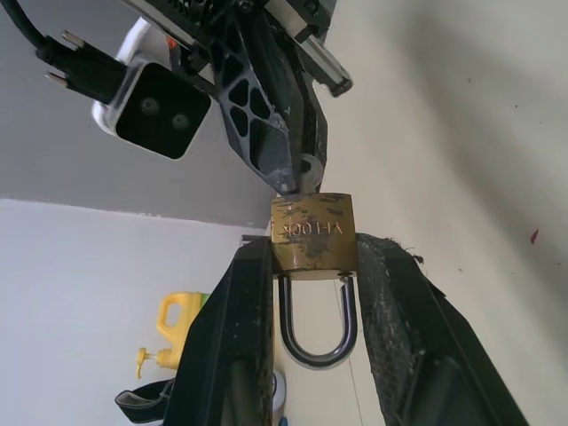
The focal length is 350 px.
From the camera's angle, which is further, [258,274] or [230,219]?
[230,219]

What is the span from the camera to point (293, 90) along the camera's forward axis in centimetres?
10.1

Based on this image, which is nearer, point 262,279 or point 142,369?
point 262,279

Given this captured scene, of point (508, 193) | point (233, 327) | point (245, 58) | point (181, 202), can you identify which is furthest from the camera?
point (181, 202)

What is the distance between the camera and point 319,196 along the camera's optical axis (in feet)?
0.323

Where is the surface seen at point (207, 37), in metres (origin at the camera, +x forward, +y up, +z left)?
(0.128, 0.066, 0.028)

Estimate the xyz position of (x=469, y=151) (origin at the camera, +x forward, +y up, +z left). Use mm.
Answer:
(206, 38, -111)

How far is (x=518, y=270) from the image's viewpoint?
16.6 centimetres

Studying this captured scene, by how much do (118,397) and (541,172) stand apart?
1.862 feet

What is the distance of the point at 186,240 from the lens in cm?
81.4

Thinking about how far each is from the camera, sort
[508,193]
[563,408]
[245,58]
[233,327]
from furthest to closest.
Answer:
[508,193] > [563,408] > [245,58] > [233,327]

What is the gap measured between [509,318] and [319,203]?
5.26 inches

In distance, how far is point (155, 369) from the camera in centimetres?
60.5

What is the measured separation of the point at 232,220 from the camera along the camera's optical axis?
0.860 metres

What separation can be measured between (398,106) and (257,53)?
0.218 metres

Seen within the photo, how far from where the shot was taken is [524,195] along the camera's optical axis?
0.167 metres

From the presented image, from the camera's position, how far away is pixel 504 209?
0.178m

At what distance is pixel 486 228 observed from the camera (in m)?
0.188

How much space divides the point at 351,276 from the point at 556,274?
0.110 m

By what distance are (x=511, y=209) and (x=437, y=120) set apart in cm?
9.1

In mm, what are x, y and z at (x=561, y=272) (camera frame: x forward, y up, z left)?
(146, -24, -118)

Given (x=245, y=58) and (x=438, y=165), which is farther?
(x=438, y=165)

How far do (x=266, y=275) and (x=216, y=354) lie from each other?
0.023 m
